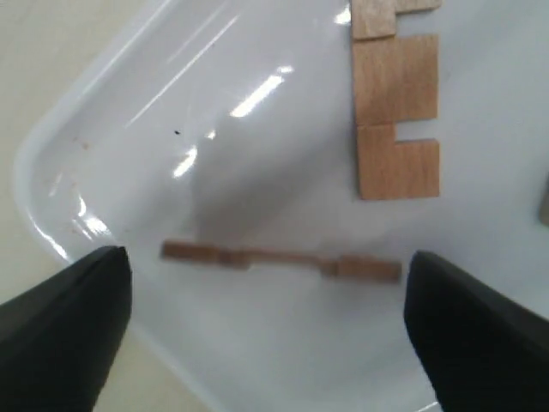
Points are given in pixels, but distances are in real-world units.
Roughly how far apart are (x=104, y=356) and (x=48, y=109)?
9.5cm

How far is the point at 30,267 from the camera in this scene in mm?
179

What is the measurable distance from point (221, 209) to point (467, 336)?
0.09 m

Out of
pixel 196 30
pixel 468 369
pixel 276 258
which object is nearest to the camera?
pixel 468 369

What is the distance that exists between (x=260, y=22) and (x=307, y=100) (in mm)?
29

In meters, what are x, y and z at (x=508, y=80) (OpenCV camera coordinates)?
(0.071, -0.032, 0.130)

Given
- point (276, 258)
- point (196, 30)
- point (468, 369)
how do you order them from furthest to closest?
1. point (276, 258)
2. point (196, 30)
3. point (468, 369)

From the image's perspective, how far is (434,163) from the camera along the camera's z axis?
0.453 ft

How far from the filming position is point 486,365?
0.267ft

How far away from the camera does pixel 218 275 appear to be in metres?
0.17

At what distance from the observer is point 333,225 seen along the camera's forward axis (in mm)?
152

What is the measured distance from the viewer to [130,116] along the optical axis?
0.495ft

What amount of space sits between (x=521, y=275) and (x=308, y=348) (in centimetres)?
8.2

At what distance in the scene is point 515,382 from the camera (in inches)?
2.83

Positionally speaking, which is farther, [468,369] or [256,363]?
[256,363]

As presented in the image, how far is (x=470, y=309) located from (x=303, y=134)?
77 mm

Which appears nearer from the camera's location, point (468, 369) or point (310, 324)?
point (468, 369)

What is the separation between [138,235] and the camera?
0.17m

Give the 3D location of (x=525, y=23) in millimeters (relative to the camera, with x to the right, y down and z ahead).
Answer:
(74, -48, 124)

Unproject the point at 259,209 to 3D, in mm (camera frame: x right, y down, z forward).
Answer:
(-5, 8, 154)

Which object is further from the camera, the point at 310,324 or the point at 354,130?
the point at 310,324

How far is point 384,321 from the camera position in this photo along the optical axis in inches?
6.33

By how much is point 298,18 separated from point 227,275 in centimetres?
9.6
